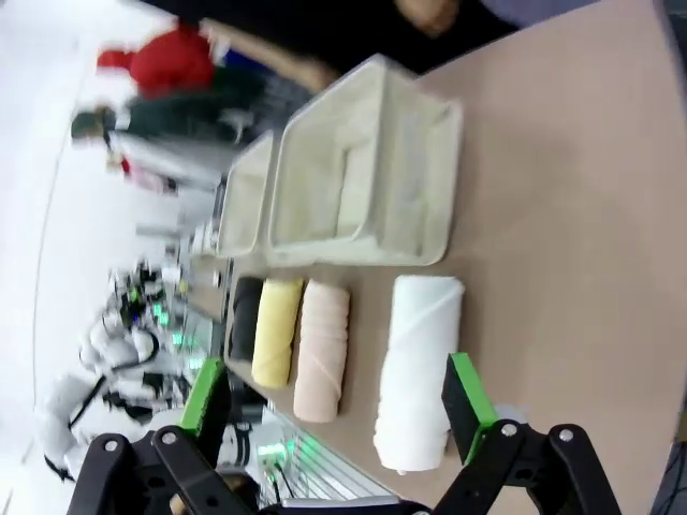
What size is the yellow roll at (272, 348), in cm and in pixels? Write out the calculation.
Real size: about 21.9 cm
Opposite edges: (267, 387), (283, 281)
Apparent size = sqrt((283 - 267)^2 + (387 - 281)^2) = 107 px
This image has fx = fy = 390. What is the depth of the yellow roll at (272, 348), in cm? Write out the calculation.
Depth = focal length * real size / apparent size = 390 * 21.9 / 107 = 79.8 cm
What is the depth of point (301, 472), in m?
0.965
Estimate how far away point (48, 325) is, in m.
4.141
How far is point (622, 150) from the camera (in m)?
0.283
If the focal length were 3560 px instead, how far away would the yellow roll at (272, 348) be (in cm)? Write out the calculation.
Depth = focal length * real size / apparent size = 3560 * 21.9 / 107 = 728.6 cm
